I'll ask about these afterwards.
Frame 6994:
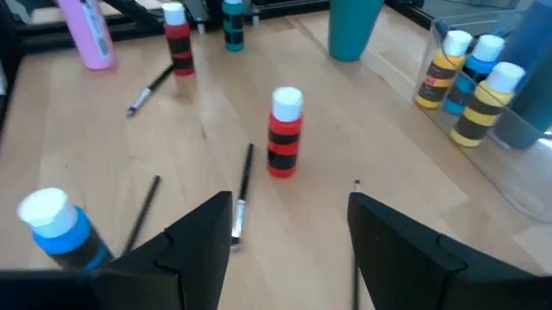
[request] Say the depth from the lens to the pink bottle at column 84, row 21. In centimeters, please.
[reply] 43 cm.
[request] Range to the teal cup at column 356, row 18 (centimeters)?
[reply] 47 cm.
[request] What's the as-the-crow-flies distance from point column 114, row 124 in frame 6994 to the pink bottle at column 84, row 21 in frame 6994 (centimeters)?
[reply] 16 cm.
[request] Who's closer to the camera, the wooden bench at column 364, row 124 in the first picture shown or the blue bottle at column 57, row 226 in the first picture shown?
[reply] The blue bottle.
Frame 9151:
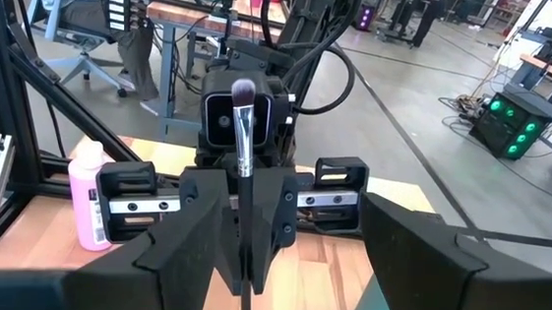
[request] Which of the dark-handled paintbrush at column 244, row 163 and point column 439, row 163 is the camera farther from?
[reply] Point column 439, row 163.
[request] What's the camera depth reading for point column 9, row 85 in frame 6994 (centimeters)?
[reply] 45 cm.
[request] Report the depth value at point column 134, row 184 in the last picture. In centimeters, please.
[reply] 22 cm.
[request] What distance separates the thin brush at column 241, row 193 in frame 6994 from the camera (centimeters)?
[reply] 33 cm.
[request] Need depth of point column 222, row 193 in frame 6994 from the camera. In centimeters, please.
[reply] 10 cm.
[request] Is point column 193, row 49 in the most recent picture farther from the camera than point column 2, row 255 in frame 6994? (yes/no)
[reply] Yes.
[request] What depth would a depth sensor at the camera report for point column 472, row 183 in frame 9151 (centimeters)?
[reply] 257 cm.
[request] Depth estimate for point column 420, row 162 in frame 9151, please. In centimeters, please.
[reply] 266 cm.
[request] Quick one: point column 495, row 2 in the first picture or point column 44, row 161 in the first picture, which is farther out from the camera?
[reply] Point column 495, row 2 in the first picture.
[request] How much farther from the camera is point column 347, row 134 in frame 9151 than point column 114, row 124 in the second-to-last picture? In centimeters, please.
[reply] 235 cm.
